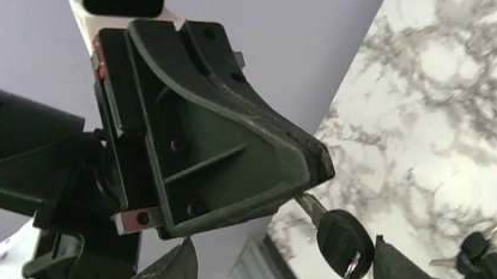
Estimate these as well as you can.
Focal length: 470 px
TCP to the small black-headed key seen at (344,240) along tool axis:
7mm
